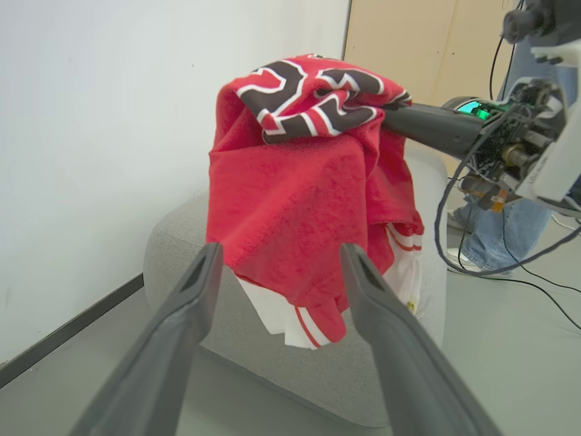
pixel column 263, row 33 z distance from camera:
1100 mm
extra camera distance pixel column 79, row 237 compared to pixel column 439, row 378:
628 mm
distance to pixel column 16, row 247 minus distance to pixel column 334, row 77:
417 mm
camera-to-pixel column 50, row 340 distance:
666 mm
pixel column 325, row 39 distance to camera:
1581 mm
